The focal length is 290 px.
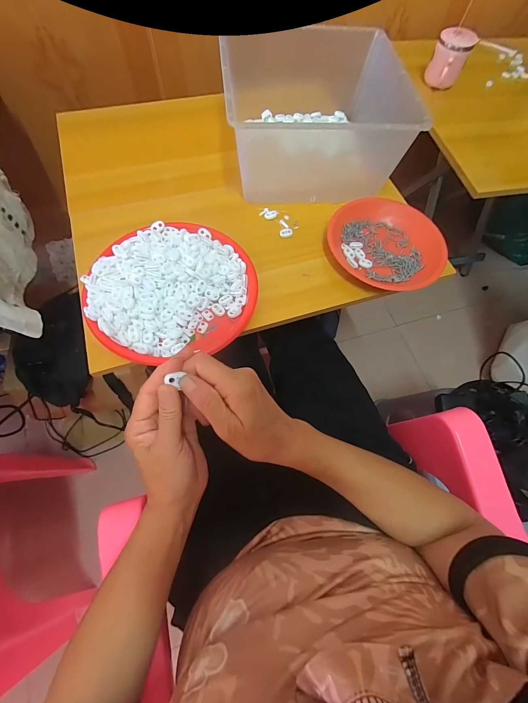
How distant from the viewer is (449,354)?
0.972 m

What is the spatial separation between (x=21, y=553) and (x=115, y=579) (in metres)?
0.710

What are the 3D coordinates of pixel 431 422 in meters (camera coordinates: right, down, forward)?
(0.236, 0.101, 0.414)

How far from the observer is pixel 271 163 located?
551 mm

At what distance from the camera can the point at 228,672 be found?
0.216 meters

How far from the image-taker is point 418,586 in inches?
9.76

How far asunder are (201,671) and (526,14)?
1.507 meters

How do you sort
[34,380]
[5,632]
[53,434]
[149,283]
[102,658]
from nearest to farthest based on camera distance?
[102,658] → [149,283] → [5,632] → [34,380] → [53,434]

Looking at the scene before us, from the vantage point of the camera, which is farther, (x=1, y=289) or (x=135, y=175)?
(x=135, y=175)

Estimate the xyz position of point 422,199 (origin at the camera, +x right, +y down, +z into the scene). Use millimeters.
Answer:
(483, -463, 896)

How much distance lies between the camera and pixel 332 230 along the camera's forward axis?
0.481 m

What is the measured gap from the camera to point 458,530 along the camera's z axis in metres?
0.286

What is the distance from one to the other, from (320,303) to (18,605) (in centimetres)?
71.5

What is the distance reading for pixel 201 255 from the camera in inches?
17.35

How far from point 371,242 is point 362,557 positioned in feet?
1.490

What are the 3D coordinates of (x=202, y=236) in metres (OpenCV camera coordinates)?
(-0.096, -0.180, 0.458)

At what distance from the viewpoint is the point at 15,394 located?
0.630 metres

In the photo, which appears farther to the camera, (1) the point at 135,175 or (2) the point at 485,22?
(2) the point at 485,22

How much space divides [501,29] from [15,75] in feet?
4.148

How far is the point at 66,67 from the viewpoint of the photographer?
657 millimetres

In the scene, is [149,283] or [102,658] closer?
[102,658]

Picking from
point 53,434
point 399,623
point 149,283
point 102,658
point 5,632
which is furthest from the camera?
point 53,434

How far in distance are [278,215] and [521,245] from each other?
1075 millimetres
